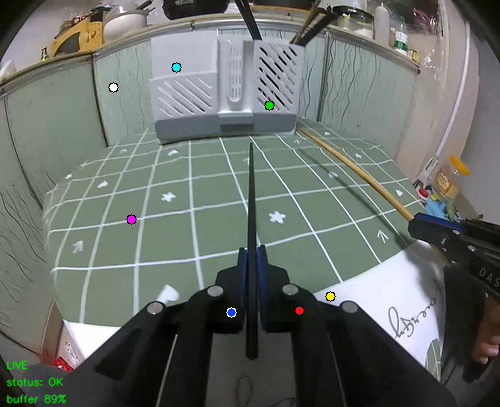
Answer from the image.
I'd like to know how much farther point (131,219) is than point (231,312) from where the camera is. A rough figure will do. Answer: Depth difference is 0.09 metres.
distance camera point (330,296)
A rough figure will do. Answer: Depth: 0.11 metres.
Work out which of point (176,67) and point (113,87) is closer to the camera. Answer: Looks like point (176,67).
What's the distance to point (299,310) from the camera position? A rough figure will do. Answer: The camera is 0.07 metres from point (299,310).
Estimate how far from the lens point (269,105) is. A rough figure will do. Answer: Point (269,105) sits about 0.28 metres away.
